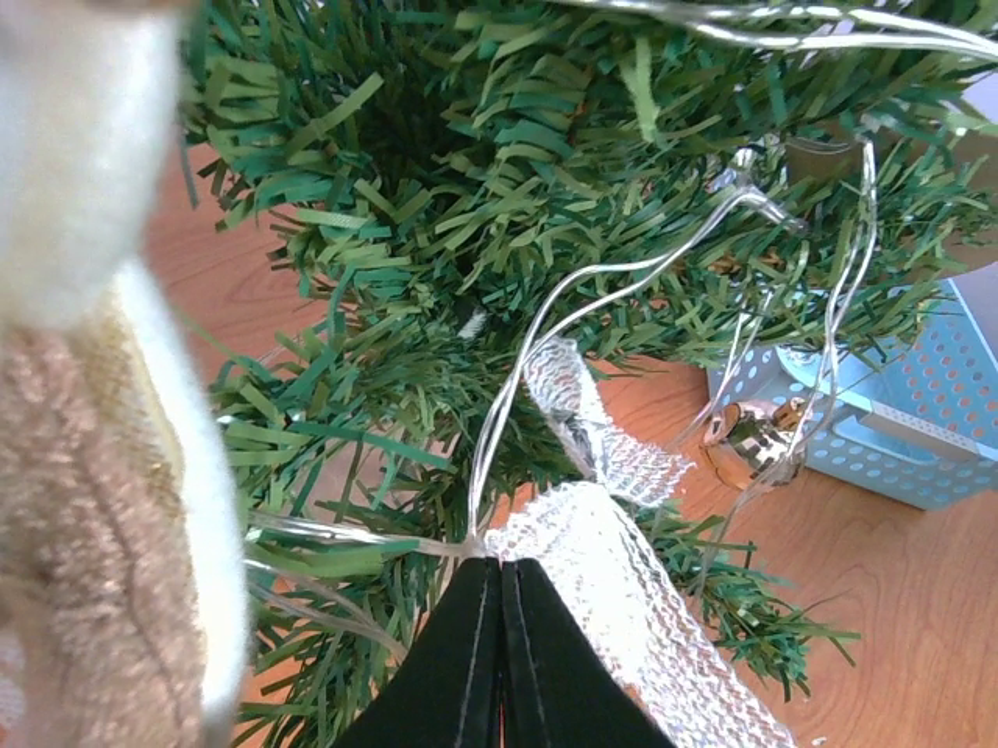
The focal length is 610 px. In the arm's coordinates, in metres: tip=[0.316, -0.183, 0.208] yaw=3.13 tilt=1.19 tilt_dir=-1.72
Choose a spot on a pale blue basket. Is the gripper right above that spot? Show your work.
Pale blue basket: pixel (909, 437)
Where the gripper would land: (502, 598)
Offset right in the image ≈ 0.313 m
Offset up in the image ≈ 0.190 m
Image right, in the arm's axes = (cos(yaw), sin(yaw)) = (cos(3.13), sin(3.13)) = (-1.000, 0.012)
Image up, in the arm's axes = (-sin(yaw), cos(yaw)) = (-0.012, -1.000)
Move = offset right * image right + offset up * image up = 0.313 * (-1.000, 0.012) + 0.190 * (-0.012, -1.000) = (-0.315, -0.186) m
Target = tip + move = (0.316, -0.183) + (-0.315, -0.186) = (0.001, -0.369) m
Length of the move = sqrt((-0.315)^2 + (-0.186)^2) = 0.366 m
Lined up (within 0.02 m)? 0.366 >= 0.02, so no
